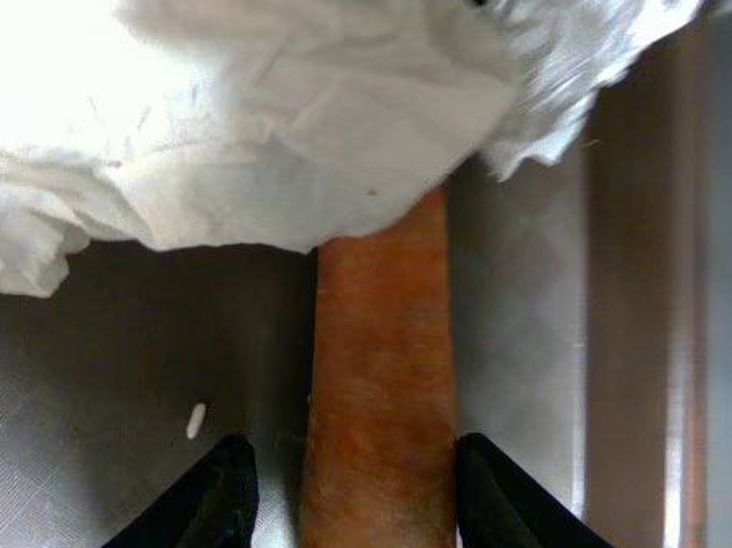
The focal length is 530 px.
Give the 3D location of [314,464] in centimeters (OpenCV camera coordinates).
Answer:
(-0.9, 3.2, 8.7)

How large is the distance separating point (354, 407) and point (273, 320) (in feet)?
0.08

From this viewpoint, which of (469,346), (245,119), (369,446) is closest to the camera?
(245,119)

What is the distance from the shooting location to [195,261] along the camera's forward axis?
9.5 centimetres

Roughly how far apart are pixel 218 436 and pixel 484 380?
5.4cm

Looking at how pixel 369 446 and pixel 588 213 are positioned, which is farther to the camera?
pixel 588 213

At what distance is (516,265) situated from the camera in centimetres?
10.8

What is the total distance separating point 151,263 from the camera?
93mm

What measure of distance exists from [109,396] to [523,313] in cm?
8.1

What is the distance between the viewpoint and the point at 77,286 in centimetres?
9.1

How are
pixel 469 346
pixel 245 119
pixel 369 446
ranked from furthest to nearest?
pixel 469 346, pixel 369 446, pixel 245 119

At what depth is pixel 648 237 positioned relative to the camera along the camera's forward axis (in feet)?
0.35

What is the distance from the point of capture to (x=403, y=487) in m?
0.08

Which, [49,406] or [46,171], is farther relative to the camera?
[49,406]

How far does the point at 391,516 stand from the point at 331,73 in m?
0.07

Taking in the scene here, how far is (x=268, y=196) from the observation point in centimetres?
7.1

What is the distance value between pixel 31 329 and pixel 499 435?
92 mm

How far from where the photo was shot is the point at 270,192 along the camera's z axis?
0.07 meters

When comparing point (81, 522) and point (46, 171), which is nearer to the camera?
point (46, 171)

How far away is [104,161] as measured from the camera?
0.07m

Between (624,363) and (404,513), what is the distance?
5.8 cm

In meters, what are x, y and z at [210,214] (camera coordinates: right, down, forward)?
(-0.021, -0.008, 0.071)

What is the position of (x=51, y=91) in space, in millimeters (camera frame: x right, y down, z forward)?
(-37, -21, 60)
